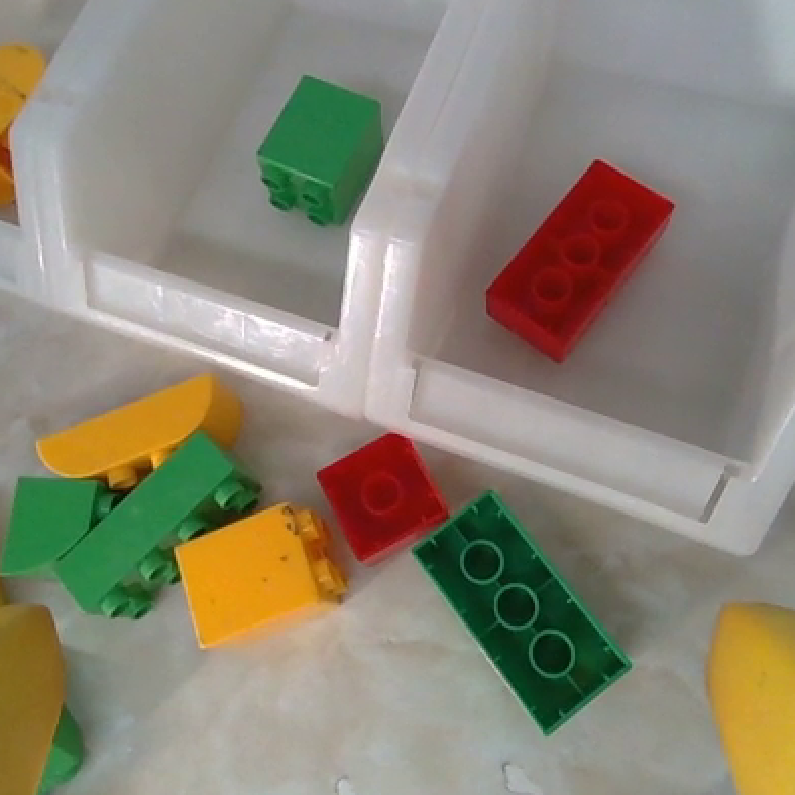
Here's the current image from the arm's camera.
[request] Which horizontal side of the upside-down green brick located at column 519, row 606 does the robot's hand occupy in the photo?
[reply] Left
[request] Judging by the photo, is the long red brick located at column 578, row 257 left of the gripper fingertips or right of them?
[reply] Right
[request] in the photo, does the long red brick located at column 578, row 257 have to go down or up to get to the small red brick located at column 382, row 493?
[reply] Down
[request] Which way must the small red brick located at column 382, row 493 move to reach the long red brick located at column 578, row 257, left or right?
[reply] Right
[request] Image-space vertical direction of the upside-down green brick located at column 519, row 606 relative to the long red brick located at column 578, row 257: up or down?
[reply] Down
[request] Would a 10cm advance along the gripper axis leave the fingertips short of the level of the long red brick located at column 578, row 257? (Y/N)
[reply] Y
